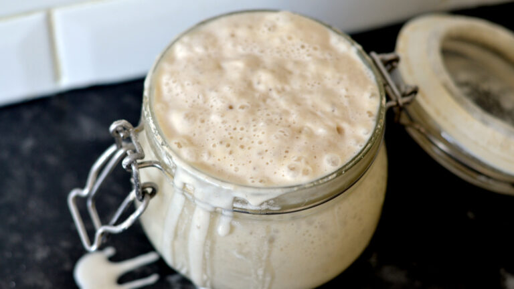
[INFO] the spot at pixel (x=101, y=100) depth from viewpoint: 460 millimeters
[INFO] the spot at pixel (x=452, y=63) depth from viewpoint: 465 millimeters
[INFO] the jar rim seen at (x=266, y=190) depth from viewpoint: 322 millimeters
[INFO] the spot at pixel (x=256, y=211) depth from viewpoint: 330 millimeters
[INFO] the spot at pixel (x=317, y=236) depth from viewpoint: 345 millimeters
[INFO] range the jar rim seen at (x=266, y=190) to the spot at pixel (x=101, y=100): 167 millimeters
